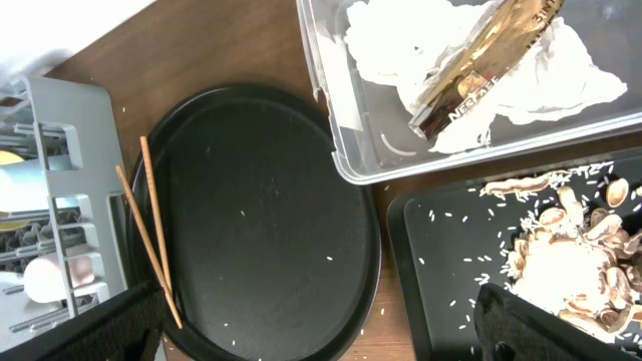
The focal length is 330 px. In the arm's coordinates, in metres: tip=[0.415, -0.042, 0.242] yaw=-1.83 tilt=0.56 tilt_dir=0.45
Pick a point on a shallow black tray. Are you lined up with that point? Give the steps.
Shallow black tray: pixel (444, 241)
Spot straight below the gripper: (413, 213)
Gap right in the picture ≈ 0.029 m
Gap up in the picture ≈ -0.025 m
Picture right, in the arm's axes = (cos(yaw), sin(yaw)) = (cos(-1.83), sin(-1.83)) = (-0.256, -0.967)
Picture up, in the arm's axes = (-sin(yaw), cos(yaw)) = (0.967, -0.256)
Move = gap right × picture right + gap up × picture up = 0.029 × (-0.256, -0.967) + (-0.025) × (0.967, -0.256) = (-0.032, -0.022) m
Goal = tip + move = (0.415, -0.042) + (-0.032, -0.022) = (0.383, -0.064) m
Length of the move = √((-0.032)² + (-0.022)²) = 0.039 m
Lined up (within 0.02 m)? 0.039 ≥ 0.02, so no
